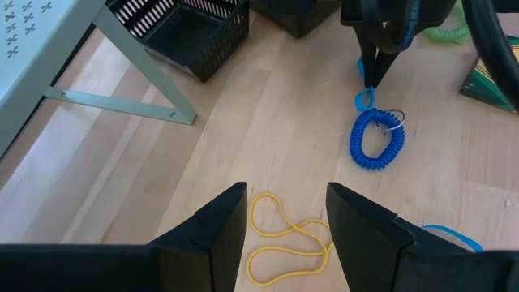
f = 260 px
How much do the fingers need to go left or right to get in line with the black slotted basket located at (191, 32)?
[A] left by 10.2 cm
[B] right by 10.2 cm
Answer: [A] left by 10.2 cm
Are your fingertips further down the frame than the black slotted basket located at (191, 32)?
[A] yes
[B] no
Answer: [A] yes
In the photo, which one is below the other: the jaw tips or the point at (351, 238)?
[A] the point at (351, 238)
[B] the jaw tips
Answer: [A] the point at (351, 238)
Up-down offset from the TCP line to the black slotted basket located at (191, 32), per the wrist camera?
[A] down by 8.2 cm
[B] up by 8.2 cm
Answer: [B] up by 8.2 cm
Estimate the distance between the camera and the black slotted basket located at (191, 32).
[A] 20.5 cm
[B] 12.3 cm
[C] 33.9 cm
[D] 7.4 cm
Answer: [C] 33.9 cm
